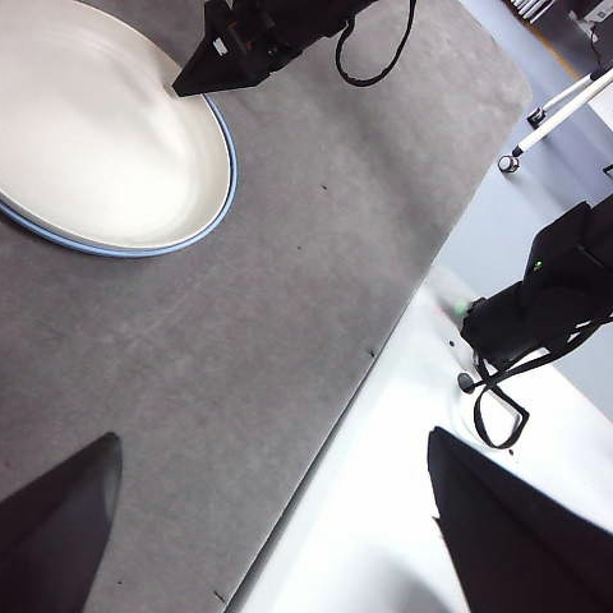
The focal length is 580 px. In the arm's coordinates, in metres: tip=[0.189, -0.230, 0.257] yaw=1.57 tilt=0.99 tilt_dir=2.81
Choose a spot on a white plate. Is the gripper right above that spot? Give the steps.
White plate: at (67, 121)
Where the gripper would land: (78, 581)
Gap right in the image ~ -0.062 m
Gap up in the image ~ 0.290 m
Image right, in the arm's axes = (cos(yaw), sin(yaw)) = (cos(1.57), sin(1.57)) = (0.001, 1.000)
Image up, in the arm's axes = (-sin(yaw), cos(yaw)) = (-1.000, 0.001)
Move = gap right * image right + gap up * image up = -0.062 * (0.001, 1.000) + 0.290 * (-1.000, 0.001) = (-0.290, -0.062) m
Goal = tip + move = (0.189, -0.230) + (-0.290, -0.062) = (-0.101, -0.292) m
Distance to move = sqrt((-0.290)**2 + (-0.062)**2) = 0.297 m
Lined up (within 0.02 m)? 0.297 >= 0.02, so no
